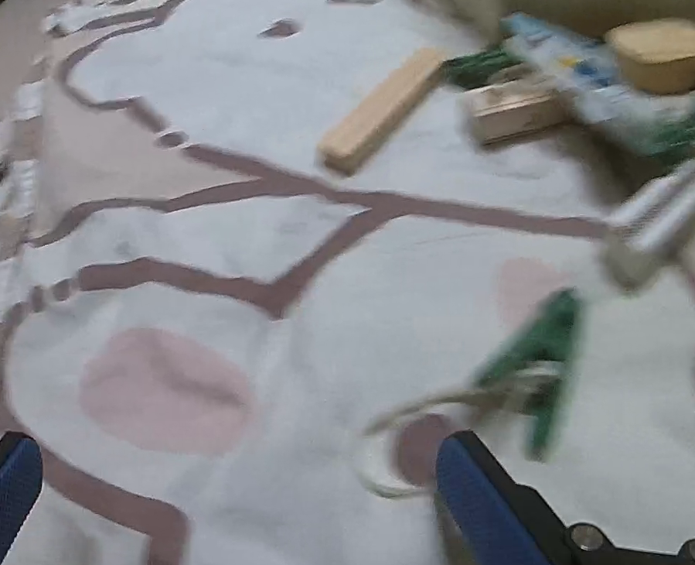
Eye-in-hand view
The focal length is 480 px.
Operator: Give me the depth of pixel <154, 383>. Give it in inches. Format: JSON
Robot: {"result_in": 5.8}
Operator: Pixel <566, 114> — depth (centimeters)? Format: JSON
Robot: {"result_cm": 20.0}
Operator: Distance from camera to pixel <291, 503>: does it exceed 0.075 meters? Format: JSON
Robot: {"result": true}
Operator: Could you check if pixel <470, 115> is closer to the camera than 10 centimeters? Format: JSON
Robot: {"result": false}
